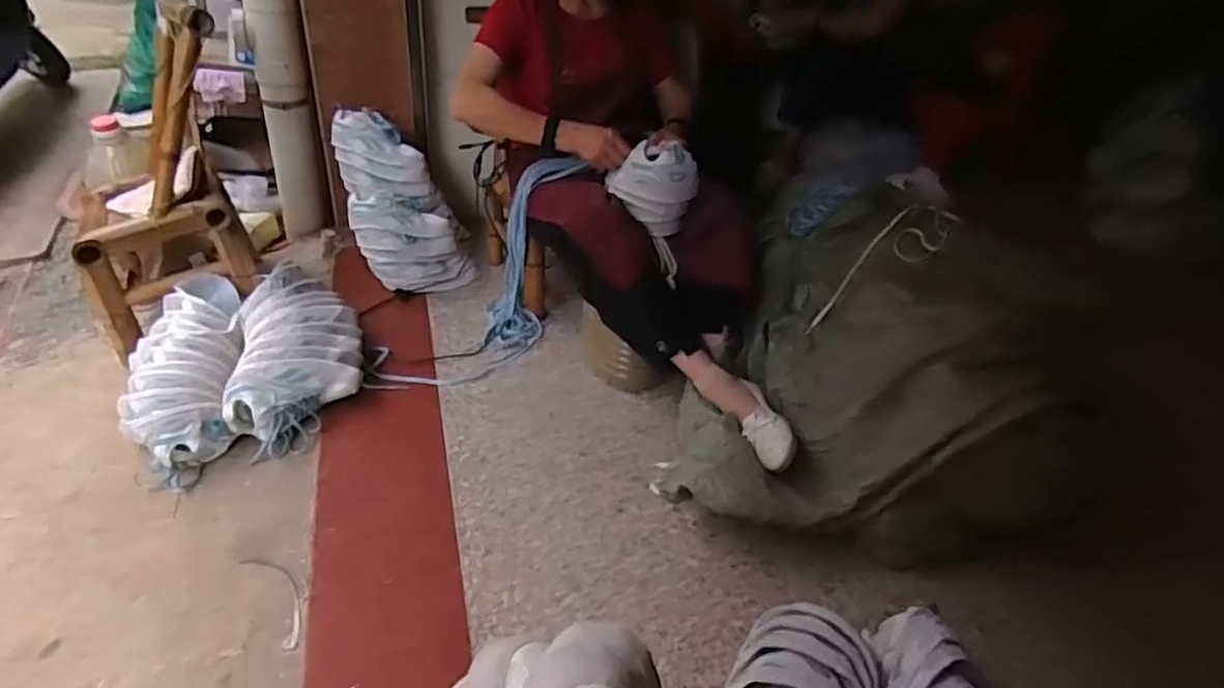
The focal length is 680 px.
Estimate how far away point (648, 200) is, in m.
1.17
